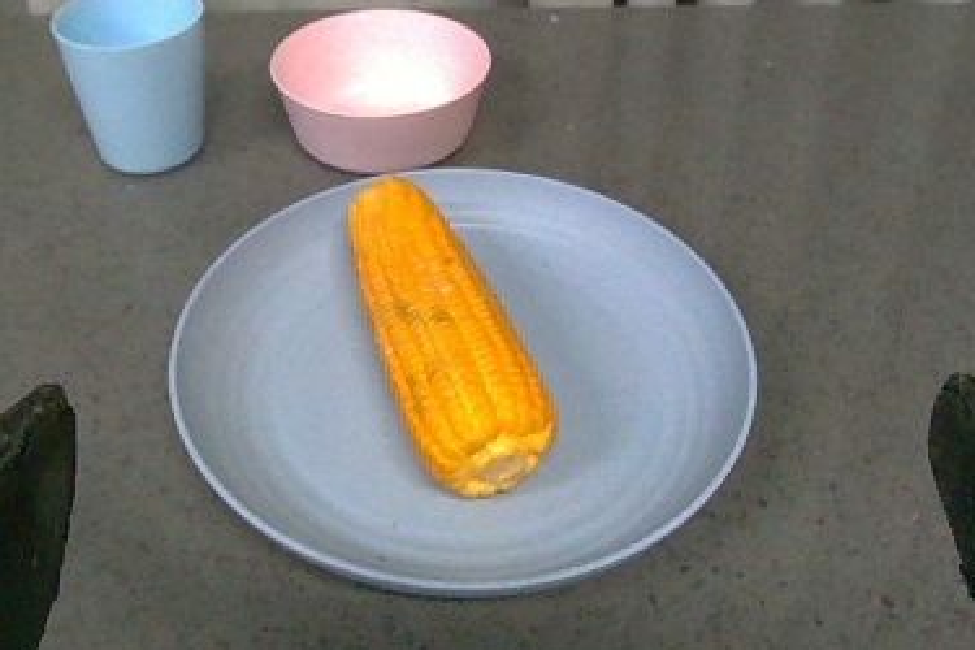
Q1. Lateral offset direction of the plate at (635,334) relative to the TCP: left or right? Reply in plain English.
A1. Right.

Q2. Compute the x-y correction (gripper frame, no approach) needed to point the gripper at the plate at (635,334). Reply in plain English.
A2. It's 8.4 centimeters right and 20.5 centimeters down.

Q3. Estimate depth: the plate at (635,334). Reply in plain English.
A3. 43.4 centimeters from the camera.

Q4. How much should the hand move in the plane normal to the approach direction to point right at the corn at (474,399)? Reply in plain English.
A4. Go 1.2 centimeters right and 17.3 centimeters down.

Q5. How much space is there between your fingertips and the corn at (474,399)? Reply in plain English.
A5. 25.8 centimeters in a straight line.

